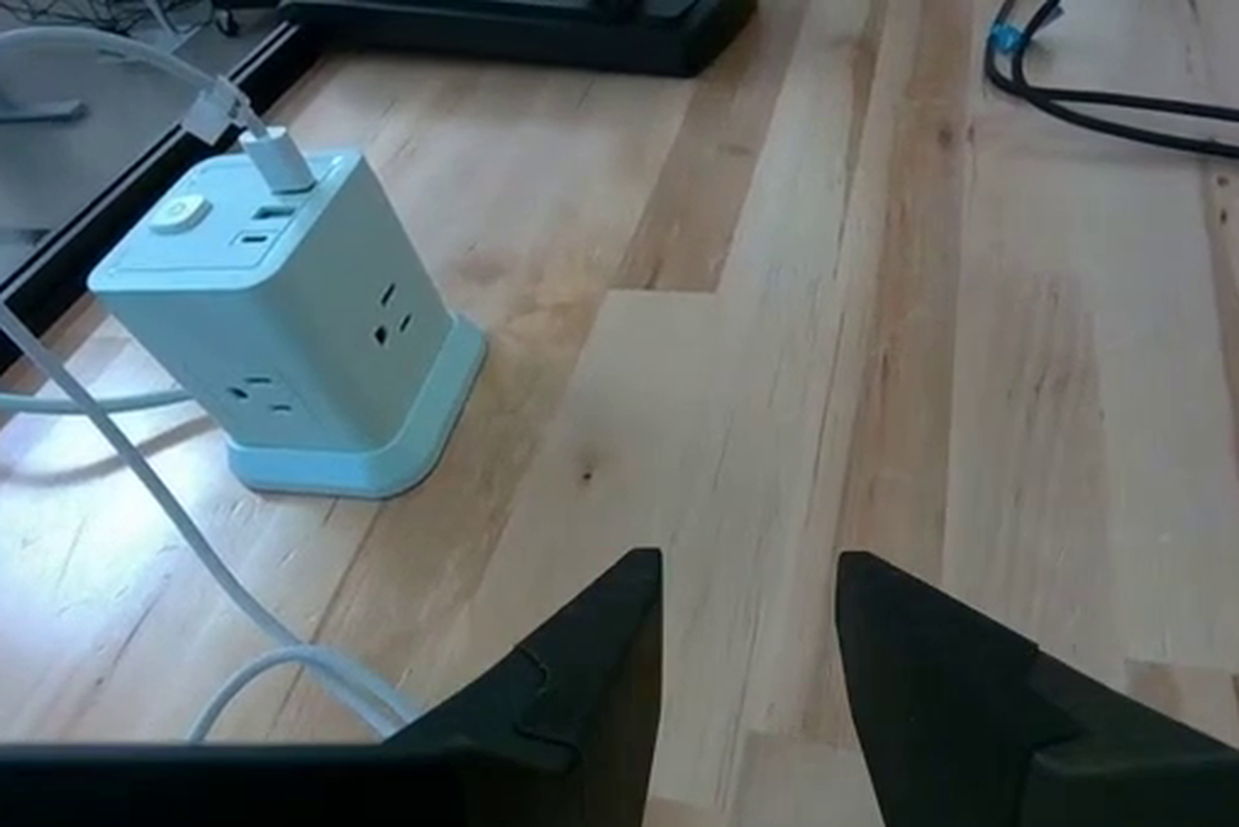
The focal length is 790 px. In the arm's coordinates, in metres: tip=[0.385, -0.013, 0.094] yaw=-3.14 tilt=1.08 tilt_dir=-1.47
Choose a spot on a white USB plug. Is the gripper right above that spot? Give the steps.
White USB plug: pixel (269, 152)
Where the gripper would land: (802, 811)
Error right in the image ≈ -0.129 m
Error up in the image ≈ 0.151 m
Image right, in the arm's axes = (cos(yaw), sin(yaw)) = (cos(-3.14), sin(-3.14)) = (-1.000, -0.002)
Image up, in the arm's axes = (-sin(yaw), cos(yaw)) = (0.002, -1.000)
Move = error right × image right + error up × image up = -0.129 × (-1.000, -0.002) + 0.151 × (0.002, -1.000) = (0.129, -0.151) m
Target = tip + move = (0.385, -0.013) + (0.129, -0.151) = (0.514, -0.164) m
Distance to move = √(0.129² + (-0.151)²) = 0.199 m
Lined up (within 0.02 m)? 0.199 ≥ 0.02, so no
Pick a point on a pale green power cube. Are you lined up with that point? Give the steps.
Pale green power cube: pixel (289, 320)
Where the gripper would land: (802, 811)
Error right in the image ≈ -0.126 m
Error up in the image ≈ 0.112 m
Image right, in the arm's axes = (cos(yaw), sin(yaw)) = (cos(-3.14), sin(-3.14)) = (-1.000, -0.002)
Image up, in the arm's axes = (-sin(yaw), cos(yaw)) = (0.002, -1.000)
Move = error right × image right + error up × image up = -0.126 × (-1.000, -0.002) + 0.112 × (0.002, -1.000) = (0.126, -0.112) m
Target = tip + move = (0.385, -0.013) + (0.126, -0.112) = (0.511, -0.125) m
Distance to move = √(0.126² + (-0.112)²) = 0.169 m
Lined up (within 0.02 m)? 0.169 ≥ 0.02, so no
